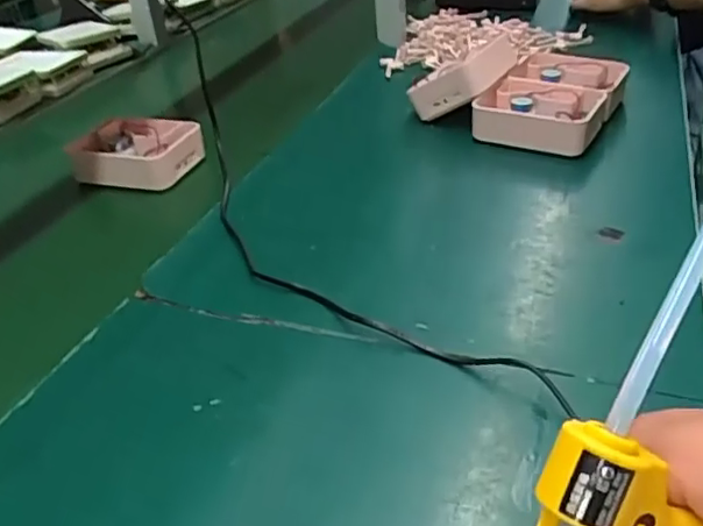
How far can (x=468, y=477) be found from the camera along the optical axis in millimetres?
394

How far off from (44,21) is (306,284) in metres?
1.200

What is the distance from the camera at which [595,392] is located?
44.0 cm

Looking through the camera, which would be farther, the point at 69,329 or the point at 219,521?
the point at 69,329

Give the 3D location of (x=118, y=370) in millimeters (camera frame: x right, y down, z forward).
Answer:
(-168, 77, 493)

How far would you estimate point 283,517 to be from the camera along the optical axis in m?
0.378

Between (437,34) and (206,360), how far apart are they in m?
0.759

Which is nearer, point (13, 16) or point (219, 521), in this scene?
point (219, 521)

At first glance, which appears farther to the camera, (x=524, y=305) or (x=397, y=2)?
(x=397, y=2)

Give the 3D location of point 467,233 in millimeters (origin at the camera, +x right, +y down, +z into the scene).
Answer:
(103, -26, 597)

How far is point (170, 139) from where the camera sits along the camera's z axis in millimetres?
766

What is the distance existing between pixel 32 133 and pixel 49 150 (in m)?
0.036

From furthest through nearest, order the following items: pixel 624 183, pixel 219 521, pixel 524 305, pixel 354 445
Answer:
pixel 624 183 → pixel 524 305 → pixel 354 445 → pixel 219 521

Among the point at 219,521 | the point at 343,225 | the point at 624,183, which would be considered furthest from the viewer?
the point at 624,183

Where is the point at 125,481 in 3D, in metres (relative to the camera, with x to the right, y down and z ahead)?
(-0.133, 0.128, 0.405)

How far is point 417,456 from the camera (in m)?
0.411

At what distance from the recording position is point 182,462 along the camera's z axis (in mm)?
415

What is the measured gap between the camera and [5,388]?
0.816 meters

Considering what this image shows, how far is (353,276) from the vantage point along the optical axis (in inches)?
21.78

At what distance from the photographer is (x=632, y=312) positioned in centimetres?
49.9

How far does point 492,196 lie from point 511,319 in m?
0.189

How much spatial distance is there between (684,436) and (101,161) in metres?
0.661

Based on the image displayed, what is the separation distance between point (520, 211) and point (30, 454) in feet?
1.457
